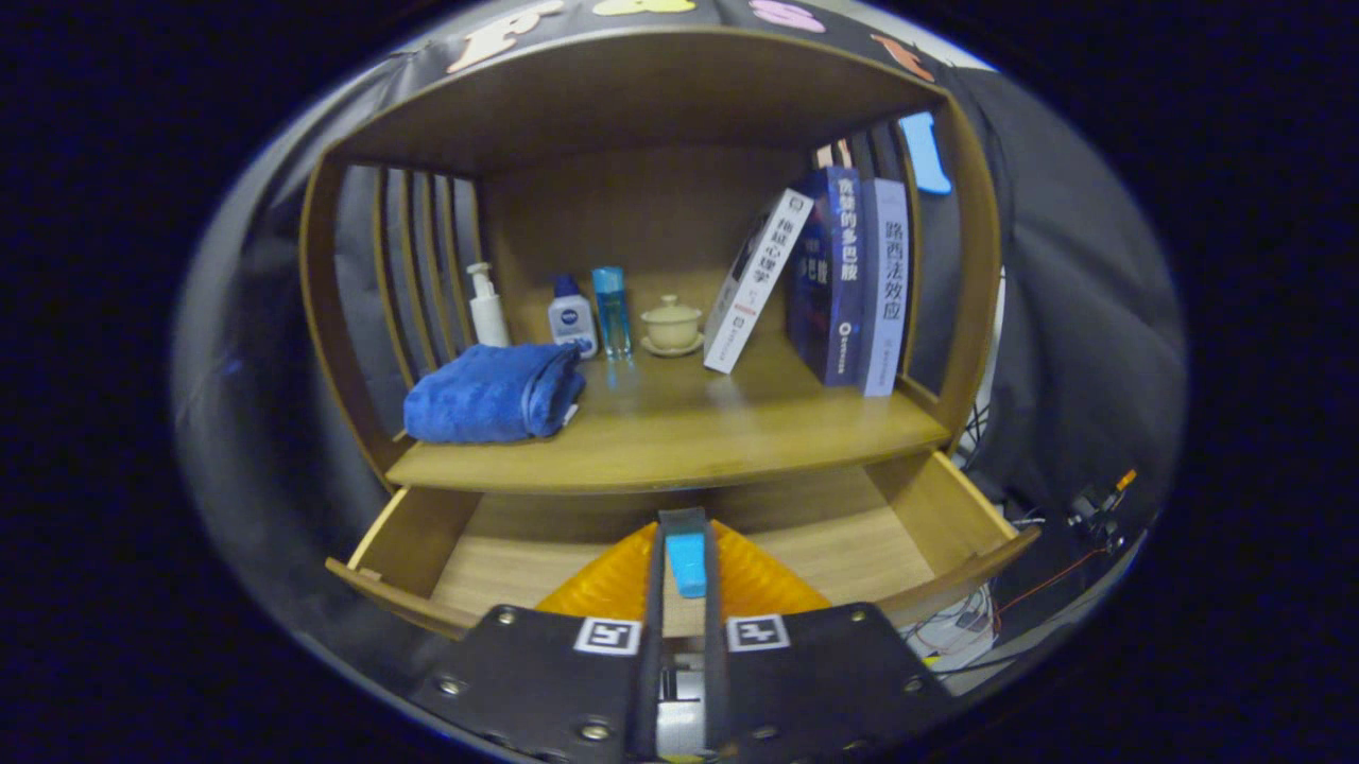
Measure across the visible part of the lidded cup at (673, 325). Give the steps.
Real size ~ 7.1 cm
Edge pixels: (643, 325), (699, 325)
Apparent size = 699 - 643 = 56 px
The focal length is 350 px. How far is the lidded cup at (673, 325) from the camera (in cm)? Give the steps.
Depth = focal length * real size / apparent size = 350 * 7.1 / 56 = 44.4 cm
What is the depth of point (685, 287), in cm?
50.9
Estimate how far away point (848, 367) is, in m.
0.34
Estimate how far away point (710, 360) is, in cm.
39.2
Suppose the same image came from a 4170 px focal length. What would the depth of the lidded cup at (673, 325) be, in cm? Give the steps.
Depth = focal length * real size / apparent size = 4170 * 7.1 / 56 = 528.7 cm
